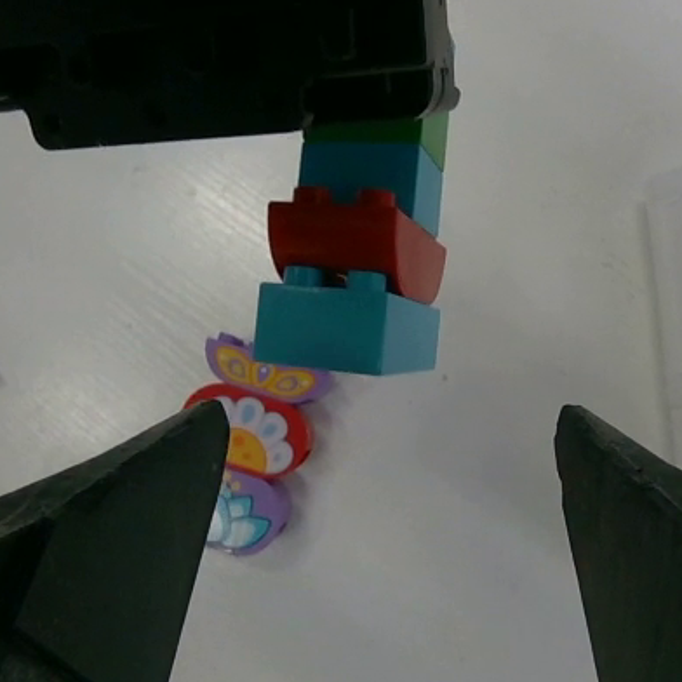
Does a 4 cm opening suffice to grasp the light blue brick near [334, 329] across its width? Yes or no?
Yes
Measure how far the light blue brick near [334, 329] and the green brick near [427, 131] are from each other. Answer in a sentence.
I get 5.7 cm.
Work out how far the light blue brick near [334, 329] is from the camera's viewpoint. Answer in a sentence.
It's 15.3 cm away.
